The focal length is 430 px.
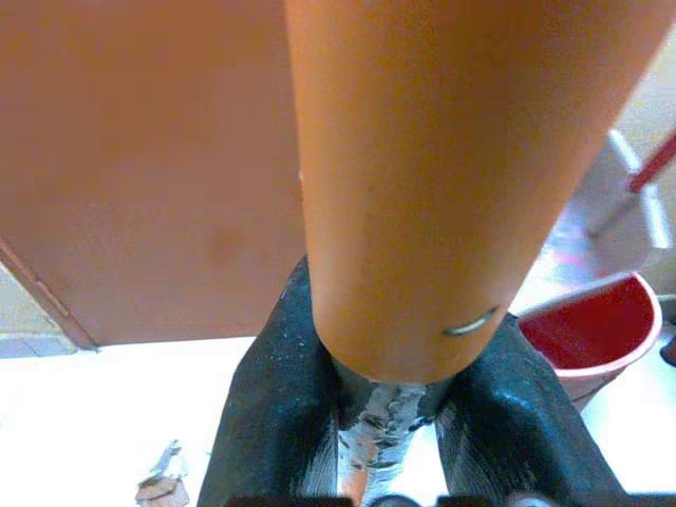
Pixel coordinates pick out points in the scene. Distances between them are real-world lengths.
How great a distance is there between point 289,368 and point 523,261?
3.5cm

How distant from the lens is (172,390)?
87.5 cm

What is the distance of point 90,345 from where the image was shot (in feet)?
3.058

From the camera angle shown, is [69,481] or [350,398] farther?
[69,481]

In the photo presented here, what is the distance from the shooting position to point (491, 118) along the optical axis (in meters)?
0.041

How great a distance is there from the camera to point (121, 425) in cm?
83.3

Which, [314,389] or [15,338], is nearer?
[314,389]

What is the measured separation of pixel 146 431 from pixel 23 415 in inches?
10.69

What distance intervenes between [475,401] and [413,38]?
4.9 centimetres

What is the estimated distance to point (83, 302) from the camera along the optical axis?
0.836 metres

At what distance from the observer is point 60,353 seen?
0.954 m

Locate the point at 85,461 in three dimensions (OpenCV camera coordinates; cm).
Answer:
(-47.6, 38.1, 79.1)

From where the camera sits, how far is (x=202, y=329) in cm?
91.2

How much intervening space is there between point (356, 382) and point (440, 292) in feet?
0.063

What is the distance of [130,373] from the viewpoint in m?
0.909

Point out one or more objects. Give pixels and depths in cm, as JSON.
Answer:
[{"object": "orange broom", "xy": [423, 181], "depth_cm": 4.6}]

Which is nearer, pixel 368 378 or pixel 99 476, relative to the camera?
pixel 368 378

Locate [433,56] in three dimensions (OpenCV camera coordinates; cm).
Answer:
(0.8, -1.7, 3.7)
